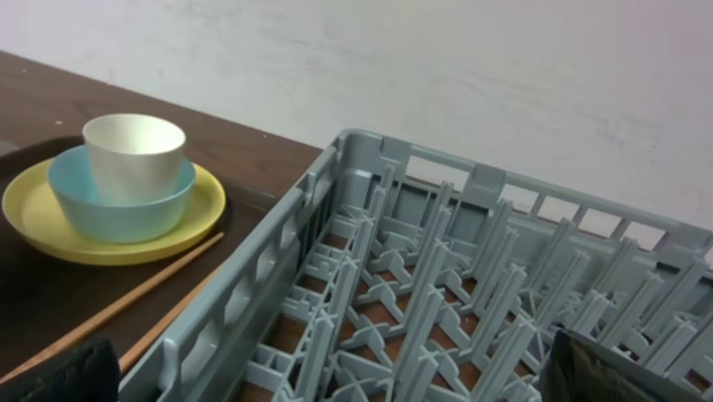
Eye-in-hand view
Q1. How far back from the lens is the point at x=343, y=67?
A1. 58.2 cm or so.

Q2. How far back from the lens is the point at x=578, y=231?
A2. 42.7 cm or so.

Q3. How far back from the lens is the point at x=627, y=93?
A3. 51.7 cm or so.

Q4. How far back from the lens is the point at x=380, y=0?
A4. 53.9 cm or so.

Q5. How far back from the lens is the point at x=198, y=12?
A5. 59.8 cm or so.

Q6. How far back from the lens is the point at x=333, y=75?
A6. 58.9 cm or so.

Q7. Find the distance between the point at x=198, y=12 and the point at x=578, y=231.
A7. approx 54.8 cm

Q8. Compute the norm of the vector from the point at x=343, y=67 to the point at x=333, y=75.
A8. Looks like 1.7 cm.

